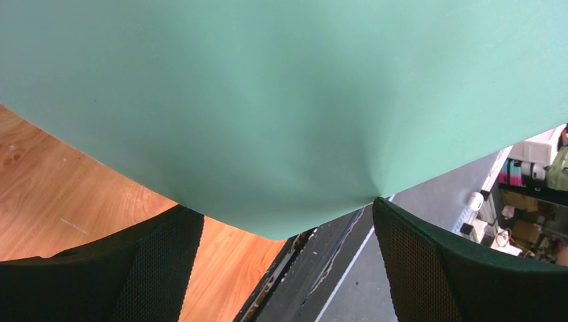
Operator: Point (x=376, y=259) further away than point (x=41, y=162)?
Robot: yes
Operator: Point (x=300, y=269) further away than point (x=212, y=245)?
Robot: yes
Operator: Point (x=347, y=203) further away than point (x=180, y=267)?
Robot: yes
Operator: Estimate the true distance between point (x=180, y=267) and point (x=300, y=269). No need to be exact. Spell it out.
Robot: thirty-one centimetres
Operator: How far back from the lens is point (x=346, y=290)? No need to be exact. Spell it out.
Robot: forty-nine centimetres
